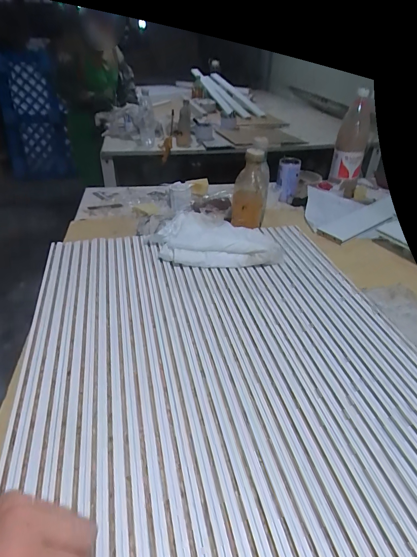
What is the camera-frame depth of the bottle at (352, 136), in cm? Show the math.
Edges: (368, 89), (342, 192)
Actual size across the view ≈ 30.6 cm
Apparent size = sqrt((368 - 342)^2 + (192 - 89)^2) = 106 px
Focal length ≈ 340 px
Depth = focal length * actual size / apparent size = 340 * 30.6 / 106 = 98.2 cm
